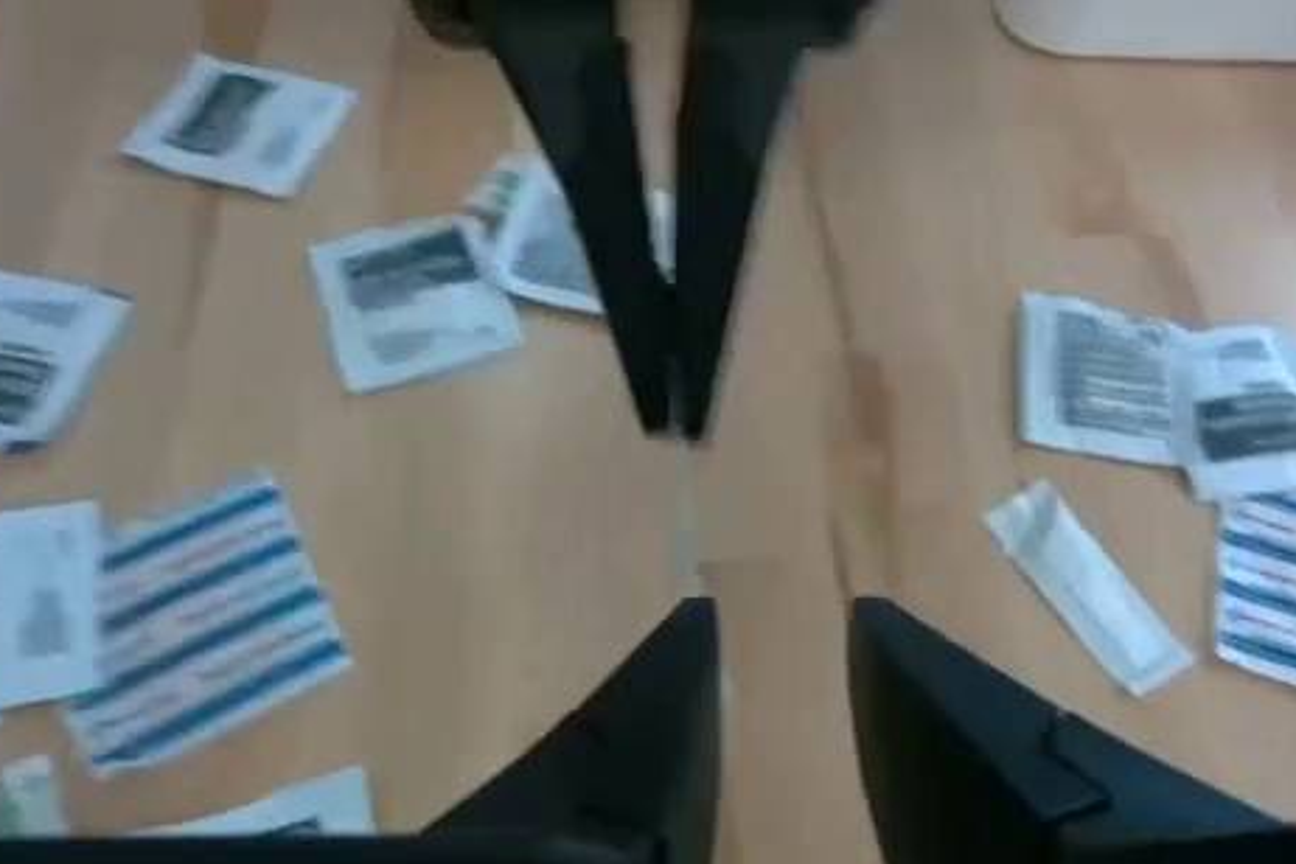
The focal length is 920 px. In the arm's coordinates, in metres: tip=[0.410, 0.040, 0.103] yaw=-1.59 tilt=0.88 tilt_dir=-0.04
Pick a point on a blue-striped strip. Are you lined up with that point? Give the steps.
Blue-striped strip: at (1241, 540)
Spot straight below the gripper: (750, 819)
Gap right in the image ≈ 0.136 m
Gap up in the image ≈ 0.076 m
Image right, in the arm's axes = (cos(yaw), sin(yaw)) = (cos(-1.59), sin(-1.59)) = (-0.019, -1.000)
Image up, in the arm's axes = (-sin(yaw), cos(yaw)) = (1.000, -0.019)
Move = gap right · image right + gap up · image up = 0.136 · (-0.019, -1.000) + 0.076 · (1.000, -0.019) = (0.073, -0.137) m
Target = tip + move = (0.410, 0.040) + (0.073, -0.137) = (0.483, -0.097) m
Distance to move = √(0.073² + (-0.137)²) = 0.155 m
Lined up (within 0.02 m)? 0.155 ≥ 0.02, so no
